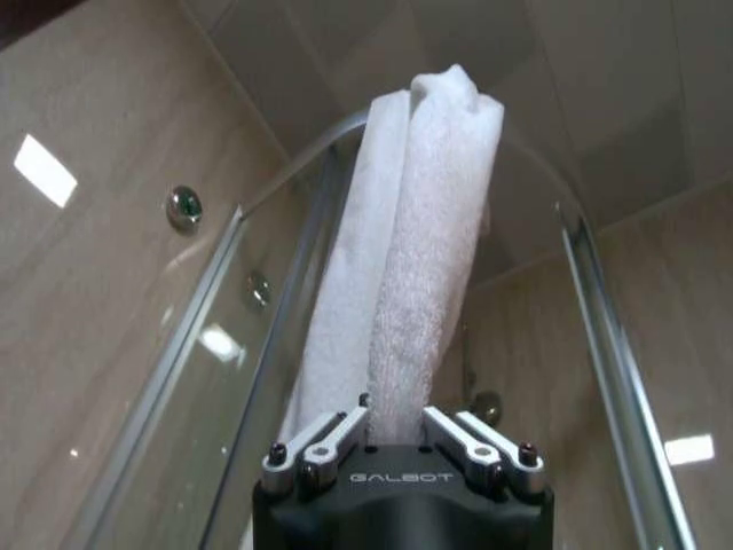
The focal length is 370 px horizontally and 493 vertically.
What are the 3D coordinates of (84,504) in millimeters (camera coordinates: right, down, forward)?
(-511, 302, 667)

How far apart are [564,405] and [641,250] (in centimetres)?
47.9

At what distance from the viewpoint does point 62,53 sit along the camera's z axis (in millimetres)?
850

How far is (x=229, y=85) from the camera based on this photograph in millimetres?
1265

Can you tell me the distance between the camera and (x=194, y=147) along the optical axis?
1.087 meters

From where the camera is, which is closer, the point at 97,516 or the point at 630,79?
the point at 97,516

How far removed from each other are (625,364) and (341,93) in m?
0.988

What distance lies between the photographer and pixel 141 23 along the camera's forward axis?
1044 mm

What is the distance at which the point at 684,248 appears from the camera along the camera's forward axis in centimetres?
113.5

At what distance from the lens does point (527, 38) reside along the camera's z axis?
1.052 m

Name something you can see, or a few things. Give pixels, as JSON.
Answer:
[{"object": "bunched towel", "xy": [418, 251]}]

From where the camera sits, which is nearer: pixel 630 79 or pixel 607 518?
pixel 607 518

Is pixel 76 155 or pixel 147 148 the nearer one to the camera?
pixel 76 155

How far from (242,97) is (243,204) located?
359 mm

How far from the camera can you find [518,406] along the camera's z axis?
1.222 m

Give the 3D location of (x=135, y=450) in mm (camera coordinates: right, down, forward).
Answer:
(-461, 252, 733)

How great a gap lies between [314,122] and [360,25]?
0.303 m

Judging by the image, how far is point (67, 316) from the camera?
724 millimetres
